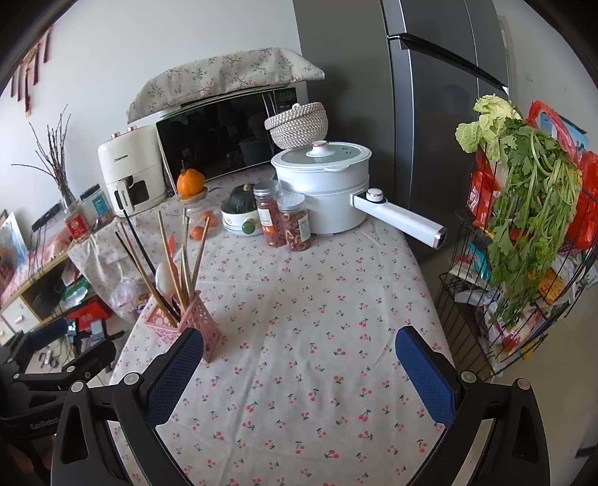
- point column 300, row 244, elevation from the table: 2 centimeters
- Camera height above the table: 31 centimeters
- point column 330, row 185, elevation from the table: 14 centimeters
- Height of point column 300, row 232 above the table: 5 centimeters
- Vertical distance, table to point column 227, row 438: 0 centimeters
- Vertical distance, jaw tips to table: 20 centimeters
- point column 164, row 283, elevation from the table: 12 centimeters
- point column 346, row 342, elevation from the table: 0 centimeters
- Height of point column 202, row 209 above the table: 9 centimeters
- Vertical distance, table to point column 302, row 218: 8 centimeters
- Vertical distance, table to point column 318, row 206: 9 centimeters
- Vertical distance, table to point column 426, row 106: 30 centimeters
